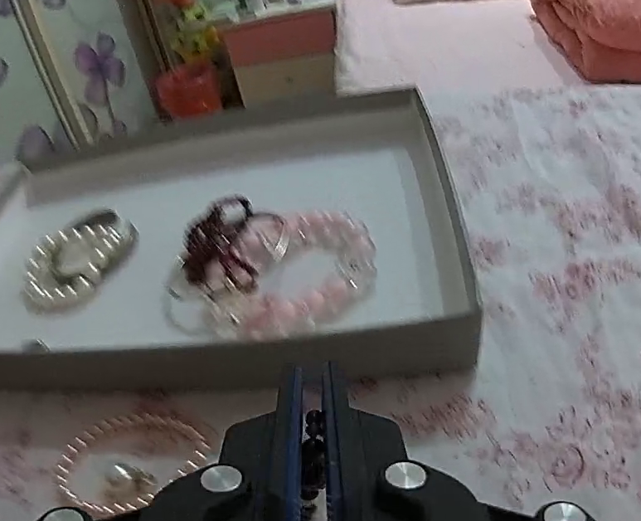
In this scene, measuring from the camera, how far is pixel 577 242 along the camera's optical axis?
0.240 metres

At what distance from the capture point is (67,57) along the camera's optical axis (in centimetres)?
151.7

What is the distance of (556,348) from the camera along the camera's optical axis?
0.198 meters

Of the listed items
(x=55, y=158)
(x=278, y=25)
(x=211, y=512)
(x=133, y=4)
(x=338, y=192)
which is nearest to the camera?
(x=211, y=512)

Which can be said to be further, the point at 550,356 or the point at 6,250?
the point at 6,250

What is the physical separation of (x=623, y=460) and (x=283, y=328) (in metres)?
0.153

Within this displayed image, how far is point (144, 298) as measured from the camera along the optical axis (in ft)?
0.887

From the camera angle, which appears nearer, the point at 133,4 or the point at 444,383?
the point at 444,383

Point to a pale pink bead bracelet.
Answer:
(327, 292)

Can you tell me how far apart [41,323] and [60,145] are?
1484 mm

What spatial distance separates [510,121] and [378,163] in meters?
0.107

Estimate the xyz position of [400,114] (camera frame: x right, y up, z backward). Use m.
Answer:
(0.055, 0.100, -0.339)

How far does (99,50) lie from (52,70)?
33.8 centimetres

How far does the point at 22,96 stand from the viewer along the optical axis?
132.0 cm

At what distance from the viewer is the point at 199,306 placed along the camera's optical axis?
0.839ft

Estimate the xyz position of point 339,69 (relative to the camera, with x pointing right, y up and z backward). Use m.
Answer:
(0.052, 0.507, -1.297)

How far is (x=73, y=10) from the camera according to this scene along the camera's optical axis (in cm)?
153.6

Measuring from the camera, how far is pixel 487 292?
0.754 ft
